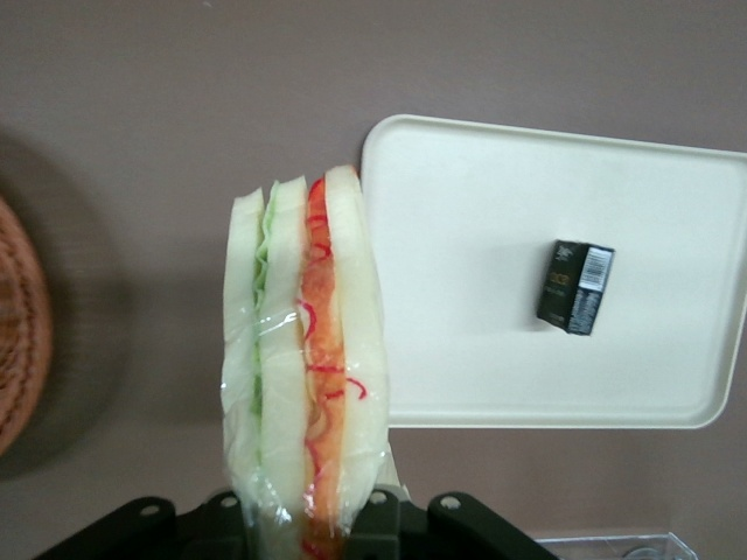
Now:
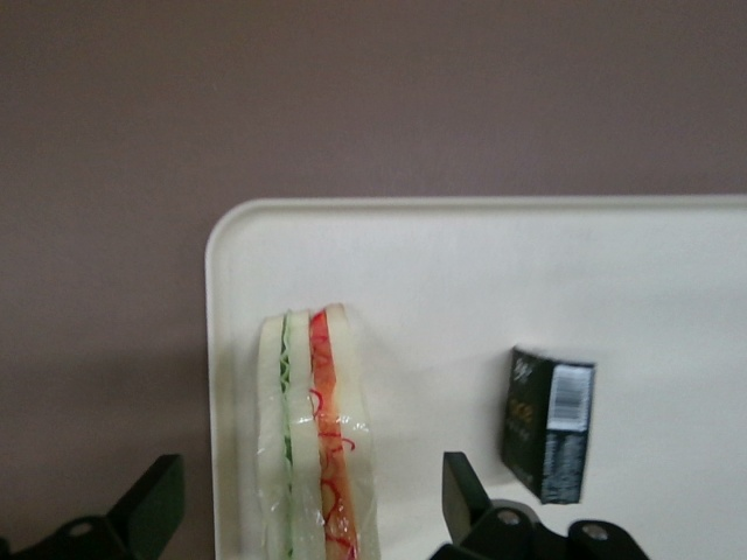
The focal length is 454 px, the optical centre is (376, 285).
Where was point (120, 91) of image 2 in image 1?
[308, 17]
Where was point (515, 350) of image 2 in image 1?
[558, 240]
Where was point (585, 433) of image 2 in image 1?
[601, 293]
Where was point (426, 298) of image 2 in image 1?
[504, 198]
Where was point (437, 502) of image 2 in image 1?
[491, 336]
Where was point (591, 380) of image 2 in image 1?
[610, 260]
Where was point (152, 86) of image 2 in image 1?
[331, 16]
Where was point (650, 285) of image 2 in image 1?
[655, 207]
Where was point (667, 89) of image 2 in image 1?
[696, 63]
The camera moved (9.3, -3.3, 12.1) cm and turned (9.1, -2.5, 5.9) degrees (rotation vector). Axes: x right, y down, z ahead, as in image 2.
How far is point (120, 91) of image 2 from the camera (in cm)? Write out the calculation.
In image 1: (308, 17)
Lens distortion: small
With the camera's turn undone = (308, 17) rotated by (-9.1, 2.5, -5.9) degrees = (311, 114)
Disparity in x = 311 − 120 = 191 px
Pixels from centre = 311 − 376 = -65 px
Depth = (focal length × move right − pixels from centre × move ahead) / disparity = (454 × 9.3 − (-65) × 12.1) / 191 = (4222.2 − (-786.5)) / 191 = 5008.7 / 191 = 26.2 cm
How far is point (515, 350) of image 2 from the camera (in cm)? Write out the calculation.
In image 1: (558, 240)
Lens distortion: small
With the camera's turn undone = (558, 240) rotated by (-9.1, 2.5, -5.9) degrees = (578, 292)
Disparity in x = 578 − 515 = 63 px
Pixels from centre = 578 − 376 = 202 px
Depth = (focal length × move right − pixels from centre × move ahead) / disparity = (454 × 9.3 − 202 × 12.1) / 63 = (4222.2 − 2444.2) / 63 = 1778 / 63 = 28.2 cm
